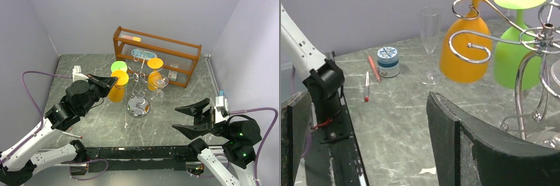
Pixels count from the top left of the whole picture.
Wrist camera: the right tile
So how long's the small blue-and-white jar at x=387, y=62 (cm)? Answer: 9
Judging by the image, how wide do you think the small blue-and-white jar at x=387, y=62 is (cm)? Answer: 6
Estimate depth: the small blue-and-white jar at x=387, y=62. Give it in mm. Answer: 788
